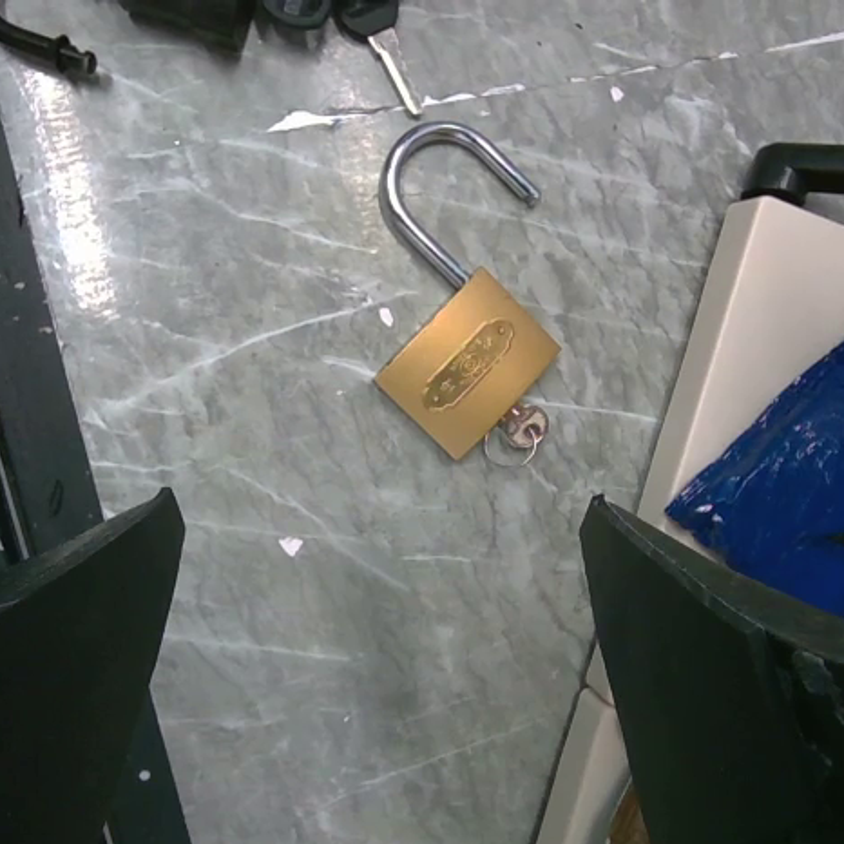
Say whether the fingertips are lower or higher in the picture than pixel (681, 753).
Higher.
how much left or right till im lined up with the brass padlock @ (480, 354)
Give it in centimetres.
Right 3.7 centimetres.
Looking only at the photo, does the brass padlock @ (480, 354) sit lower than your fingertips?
No.
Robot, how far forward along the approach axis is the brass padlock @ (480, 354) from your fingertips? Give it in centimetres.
13.4 centimetres.
